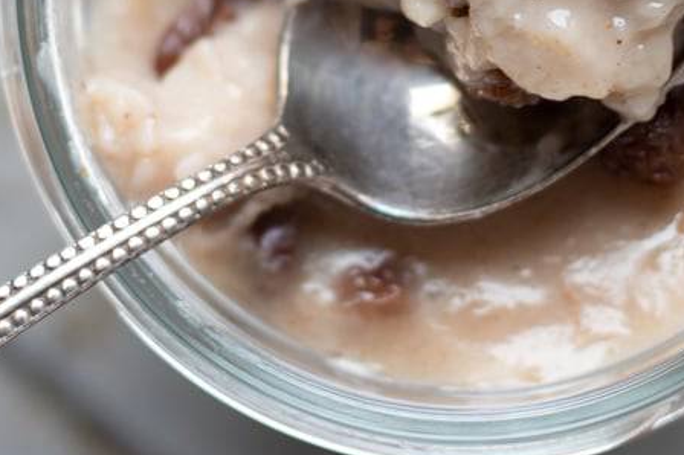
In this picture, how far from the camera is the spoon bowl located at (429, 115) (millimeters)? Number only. 208
